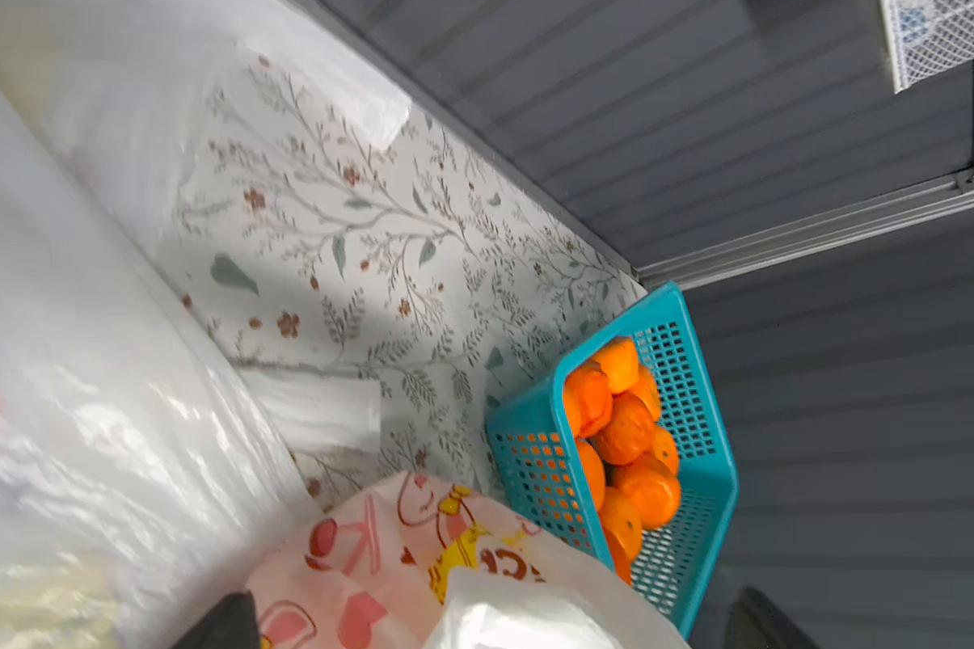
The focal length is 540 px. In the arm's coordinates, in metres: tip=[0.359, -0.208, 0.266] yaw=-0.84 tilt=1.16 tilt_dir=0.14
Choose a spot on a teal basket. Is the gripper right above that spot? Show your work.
Teal basket: at (529, 427)
Where the gripper would land: (40, 579)
Offset right in the image ≈ 0.282 m
Offset up in the image ≈ 0.097 m
Image right, in the arm's axes = (cos(yaw), sin(yaw)) = (cos(-0.84), sin(-0.84)) = (0.667, -0.745)
Image up, in the arm's axes = (-sin(yaw), cos(yaw)) = (0.745, 0.667)
Move = offset right × image right + offset up × image up = 0.282 × (0.667, -0.745) + 0.097 × (0.745, 0.667) = (0.260, -0.145) m
Goal = tip + move = (0.359, -0.208) + (0.260, -0.145) = (0.619, -0.353) m
Length of the move = √(0.260² + (-0.145)²) = 0.298 m
Lined up (within 0.02 m)? 0.298 ≥ 0.02, so no
